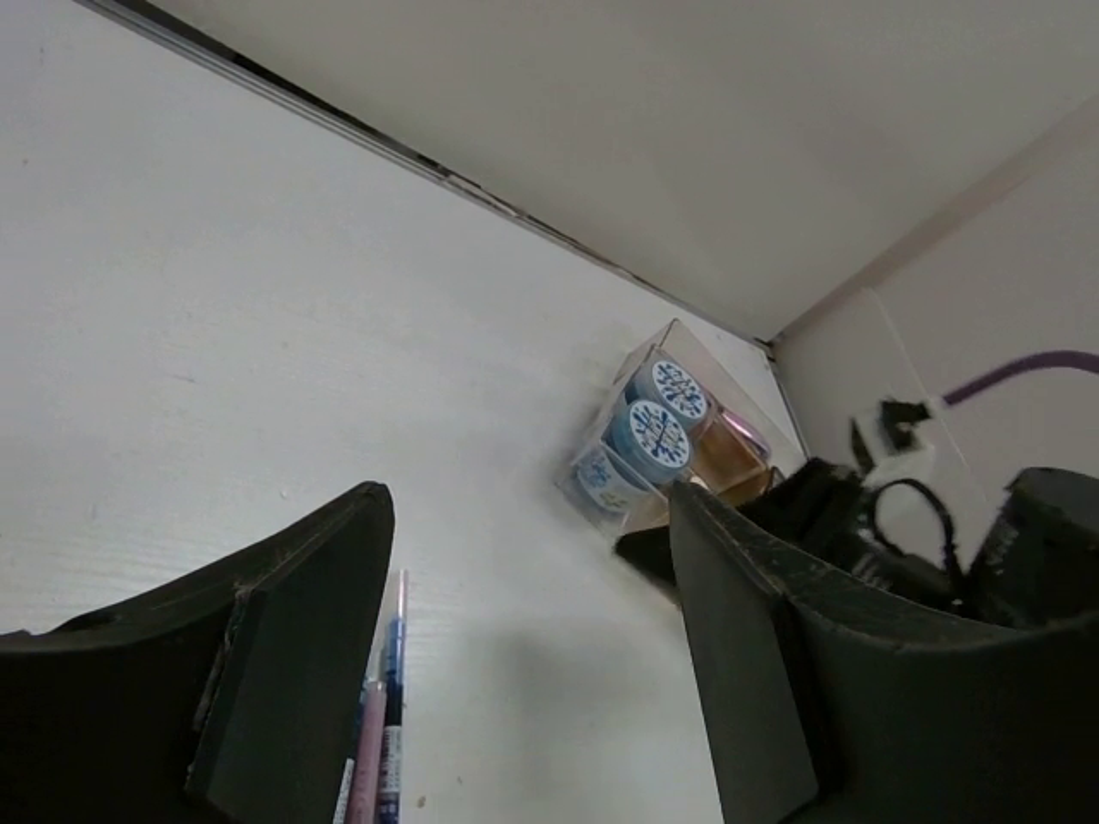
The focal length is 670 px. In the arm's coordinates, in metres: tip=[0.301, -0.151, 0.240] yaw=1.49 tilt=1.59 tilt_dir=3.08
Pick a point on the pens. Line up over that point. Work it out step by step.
Pens: at (375, 721)
Where the gripper would land: (208, 731)
Offset right in the image ~ 0.074 m
Offset up in the image ~ 0.017 m
Image right, in the arm's axes = (cos(yaw), sin(yaw)) = (cos(1.49), sin(1.49)) = (0.081, 0.997)
Image up, in the arm's axes = (-sin(yaw), cos(yaw)) = (-0.997, 0.081)
Move = offset right * image right + offset up * image up = 0.074 * (0.081, 0.997) + 0.017 * (-0.997, 0.081) = (-0.011, 0.075) m
Target = tip + move = (0.301, -0.151) + (-0.011, 0.075) = (0.290, -0.076) m
Distance to move = sqrt((-0.011)**2 + 0.075**2) = 0.076 m
Already lined up (within 0.02 m)? 0.076 >= 0.02, so no
